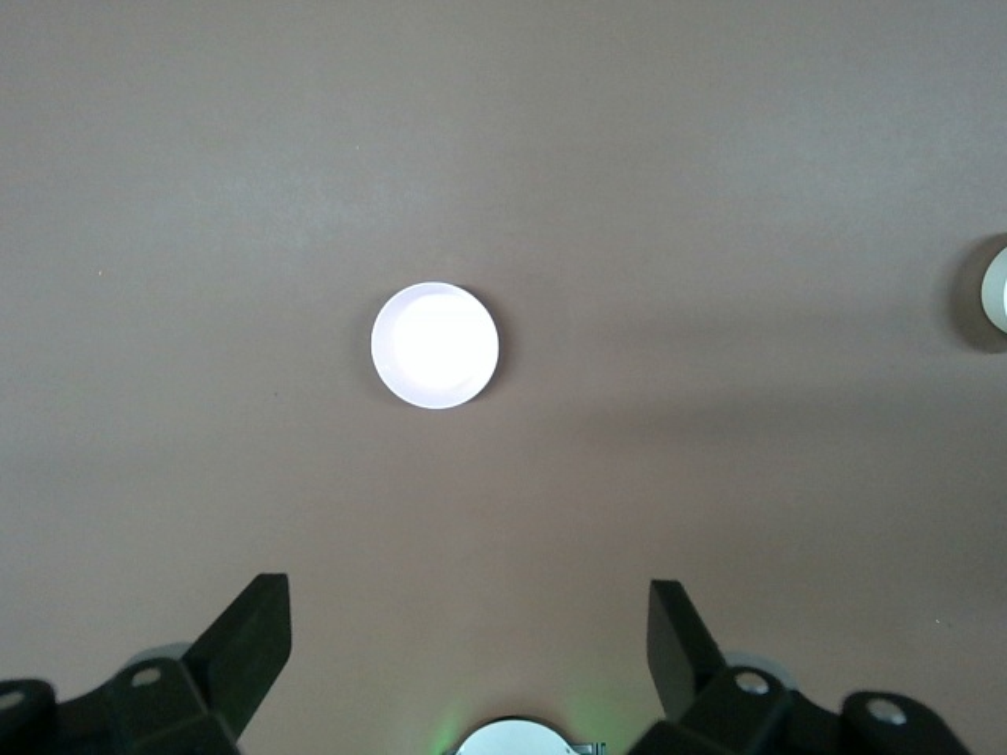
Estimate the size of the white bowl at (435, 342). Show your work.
Physical size ≈ 12.3 cm
Edge pixels: (435, 282), (435, 408)
Apparent size = 408 − 282 = 126 px
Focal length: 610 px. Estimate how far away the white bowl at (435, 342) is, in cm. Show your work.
Distance from the camera = focal length × physical size ÷ apparent size = 610 × 12.3 ÷ 126 = 59.5 cm
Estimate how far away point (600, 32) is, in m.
0.554
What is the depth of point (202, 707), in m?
0.103
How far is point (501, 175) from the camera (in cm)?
58.1
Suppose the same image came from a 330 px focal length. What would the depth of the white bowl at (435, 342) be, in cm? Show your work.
Distance from the camera = focal length × physical size ÷ apparent size = 330 × 12.3 ÷ 126 = 32.2 cm
